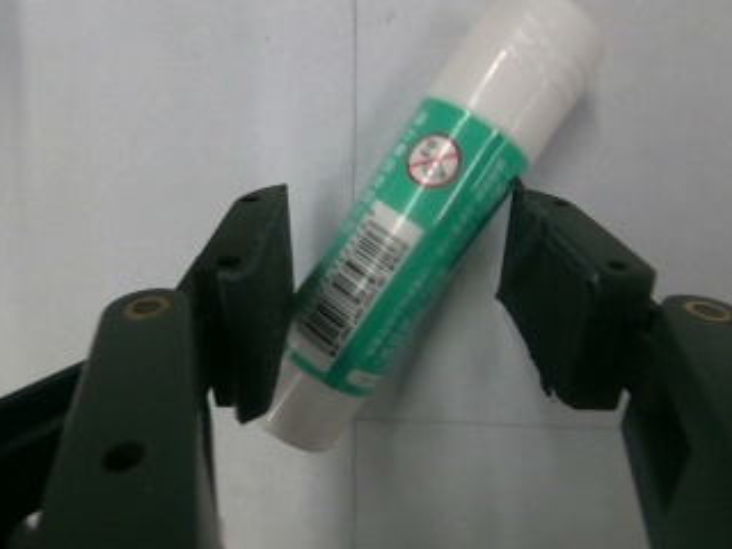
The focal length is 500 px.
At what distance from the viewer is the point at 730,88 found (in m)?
0.104

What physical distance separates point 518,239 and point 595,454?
56 millimetres

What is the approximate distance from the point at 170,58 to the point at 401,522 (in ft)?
0.410

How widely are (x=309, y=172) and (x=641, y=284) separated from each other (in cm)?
7.5

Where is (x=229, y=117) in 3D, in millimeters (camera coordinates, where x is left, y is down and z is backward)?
(33, -38, -119)

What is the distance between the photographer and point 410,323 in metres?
0.098

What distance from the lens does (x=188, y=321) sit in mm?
67

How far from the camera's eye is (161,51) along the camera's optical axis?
12.1cm

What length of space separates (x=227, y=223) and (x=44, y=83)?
8.3cm

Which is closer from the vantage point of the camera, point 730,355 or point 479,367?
point 730,355

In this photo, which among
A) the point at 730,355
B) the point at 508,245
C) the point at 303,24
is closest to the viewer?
the point at 730,355

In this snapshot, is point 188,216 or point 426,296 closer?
point 426,296

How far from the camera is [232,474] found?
0.122m

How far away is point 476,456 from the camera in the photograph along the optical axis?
11.4 centimetres

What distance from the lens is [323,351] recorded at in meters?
0.093

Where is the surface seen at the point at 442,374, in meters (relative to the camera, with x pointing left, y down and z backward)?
(-0.018, 0.023, -0.115)

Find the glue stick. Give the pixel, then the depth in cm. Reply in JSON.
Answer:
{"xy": [419, 229], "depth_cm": 9.0}

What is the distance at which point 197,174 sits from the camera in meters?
0.121
